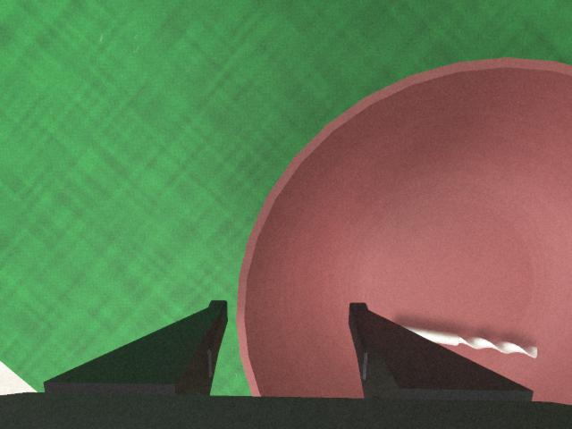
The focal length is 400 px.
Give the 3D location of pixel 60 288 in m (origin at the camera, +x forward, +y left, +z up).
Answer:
(0.194, 0.110, -0.036)

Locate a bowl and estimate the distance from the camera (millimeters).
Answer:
[421, 231], 178 millimeters

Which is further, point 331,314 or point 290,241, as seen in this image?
point 331,314

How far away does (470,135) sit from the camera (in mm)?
159

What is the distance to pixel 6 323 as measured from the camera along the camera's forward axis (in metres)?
0.20

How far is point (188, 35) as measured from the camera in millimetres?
174

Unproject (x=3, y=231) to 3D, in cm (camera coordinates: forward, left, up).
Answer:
(19.1, 13.5, -0.8)

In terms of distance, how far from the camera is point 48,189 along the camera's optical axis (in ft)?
0.61

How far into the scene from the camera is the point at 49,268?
0.19 meters

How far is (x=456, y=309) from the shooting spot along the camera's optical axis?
0.601 ft

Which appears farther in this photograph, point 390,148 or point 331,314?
point 331,314

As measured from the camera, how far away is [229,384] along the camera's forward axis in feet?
0.65

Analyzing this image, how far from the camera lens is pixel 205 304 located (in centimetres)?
19.2

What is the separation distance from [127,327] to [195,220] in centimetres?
6.4

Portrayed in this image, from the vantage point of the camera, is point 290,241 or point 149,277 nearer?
point 290,241

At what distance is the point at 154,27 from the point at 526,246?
7.51 inches

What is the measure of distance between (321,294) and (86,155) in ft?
0.41

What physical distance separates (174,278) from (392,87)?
0.13m
